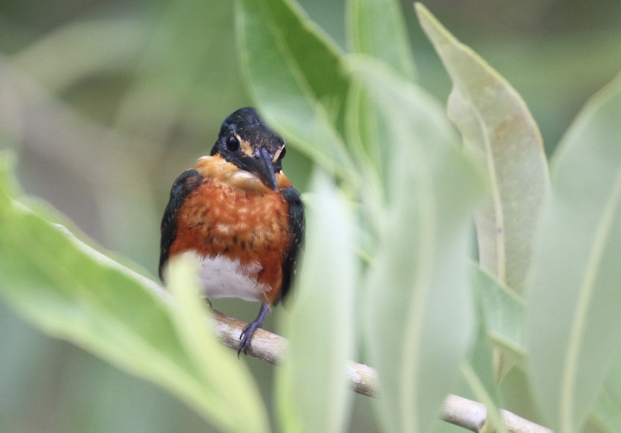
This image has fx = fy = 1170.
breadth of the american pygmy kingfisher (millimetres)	52
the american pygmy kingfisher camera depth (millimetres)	420
